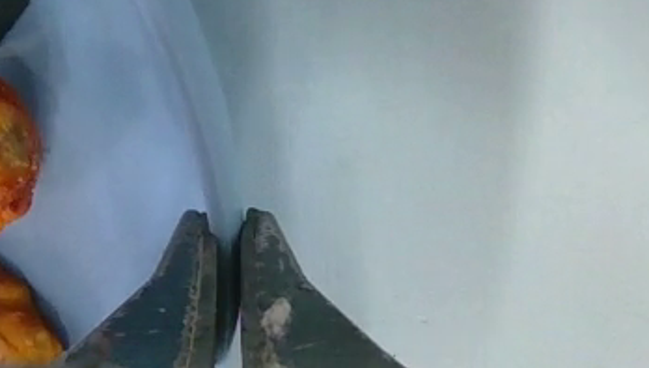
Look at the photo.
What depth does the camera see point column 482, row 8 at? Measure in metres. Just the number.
0.15

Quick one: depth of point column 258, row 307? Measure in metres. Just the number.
0.10

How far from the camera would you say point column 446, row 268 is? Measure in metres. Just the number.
0.17

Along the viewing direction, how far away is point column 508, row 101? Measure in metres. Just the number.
0.15

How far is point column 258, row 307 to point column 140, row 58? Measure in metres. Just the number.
0.08

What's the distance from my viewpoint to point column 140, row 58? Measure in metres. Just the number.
0.16

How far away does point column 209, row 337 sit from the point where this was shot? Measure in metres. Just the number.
0.09

